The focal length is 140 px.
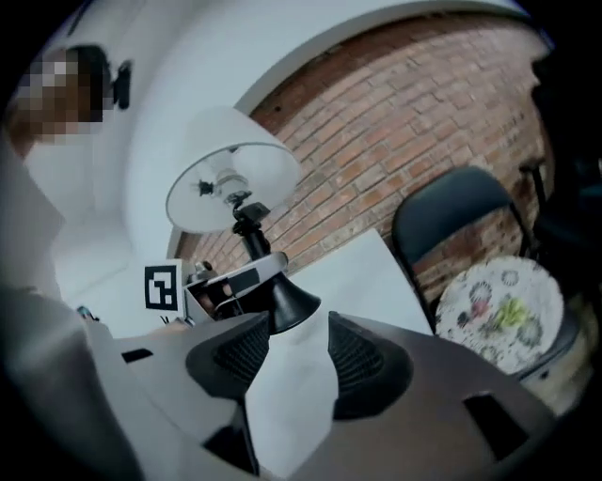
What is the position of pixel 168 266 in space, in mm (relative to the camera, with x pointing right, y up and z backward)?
(-142, -27, -121)

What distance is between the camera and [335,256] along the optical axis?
522 millimetres

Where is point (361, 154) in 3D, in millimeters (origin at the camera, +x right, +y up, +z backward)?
(213, 301, -418)

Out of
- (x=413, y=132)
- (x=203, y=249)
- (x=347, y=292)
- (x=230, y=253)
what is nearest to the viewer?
(x=347, y=292)

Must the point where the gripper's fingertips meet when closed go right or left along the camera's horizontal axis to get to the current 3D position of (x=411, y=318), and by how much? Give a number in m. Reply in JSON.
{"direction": "right", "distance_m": 0.154}

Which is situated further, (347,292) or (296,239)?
(296,239)

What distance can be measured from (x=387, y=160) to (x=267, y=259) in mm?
501

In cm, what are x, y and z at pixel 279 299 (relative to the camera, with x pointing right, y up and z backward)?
(-2.5, -7.3, -17.3)

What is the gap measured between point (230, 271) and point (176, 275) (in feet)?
2.637

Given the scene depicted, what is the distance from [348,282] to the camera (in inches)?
12.67

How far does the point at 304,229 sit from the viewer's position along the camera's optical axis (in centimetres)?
58.4

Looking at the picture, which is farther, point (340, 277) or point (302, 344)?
point (340, 277)

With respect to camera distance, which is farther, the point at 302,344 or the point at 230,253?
the point at 230,253

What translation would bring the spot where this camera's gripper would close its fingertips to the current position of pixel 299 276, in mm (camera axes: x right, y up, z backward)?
(8, -94, -482)

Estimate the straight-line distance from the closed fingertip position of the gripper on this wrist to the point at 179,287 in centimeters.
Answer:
12.1

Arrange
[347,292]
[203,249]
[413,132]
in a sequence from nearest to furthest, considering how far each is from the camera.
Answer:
1. [347,292]
2. [413,132]
3. [203,249]

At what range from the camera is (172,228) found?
2.436 feet

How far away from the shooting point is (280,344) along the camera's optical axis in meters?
0.286

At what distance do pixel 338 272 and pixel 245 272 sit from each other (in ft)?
0.999

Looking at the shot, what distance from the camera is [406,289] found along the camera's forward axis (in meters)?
0.181

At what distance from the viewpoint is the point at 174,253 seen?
101.0 cm

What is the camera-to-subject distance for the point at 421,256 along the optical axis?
1.215 feet

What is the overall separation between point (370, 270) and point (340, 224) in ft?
0.857

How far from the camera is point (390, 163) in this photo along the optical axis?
394 mm

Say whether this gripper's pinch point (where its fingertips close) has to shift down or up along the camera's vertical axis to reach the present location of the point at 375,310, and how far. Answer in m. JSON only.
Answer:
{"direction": "down", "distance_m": 0.055}

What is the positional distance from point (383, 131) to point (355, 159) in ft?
0.459

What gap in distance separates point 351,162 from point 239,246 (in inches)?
26.33
